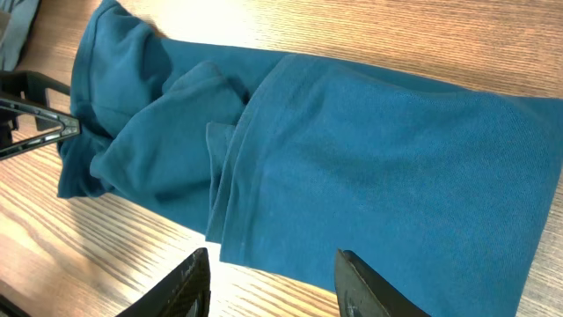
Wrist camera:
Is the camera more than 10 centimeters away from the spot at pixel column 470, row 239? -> Yes
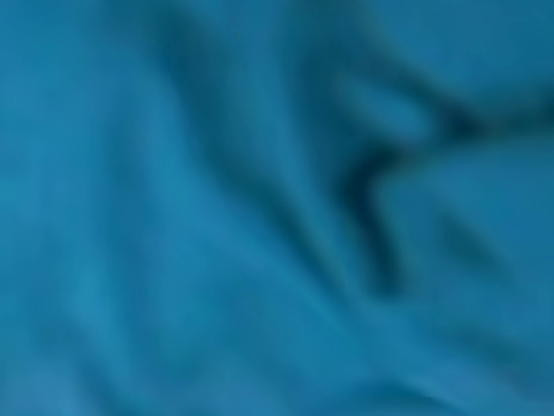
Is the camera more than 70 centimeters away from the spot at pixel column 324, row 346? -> No
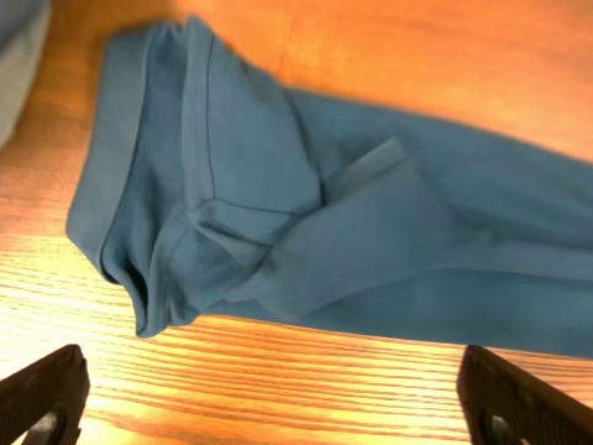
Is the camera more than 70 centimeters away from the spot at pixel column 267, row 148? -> No
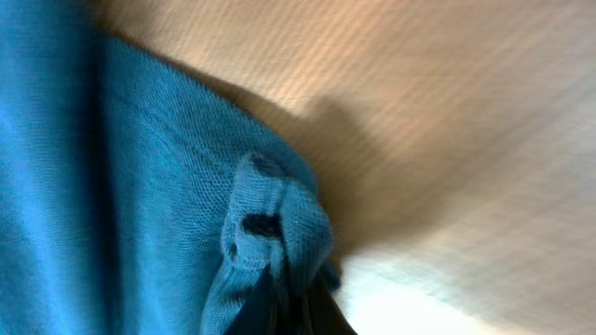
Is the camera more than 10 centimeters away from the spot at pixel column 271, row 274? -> No
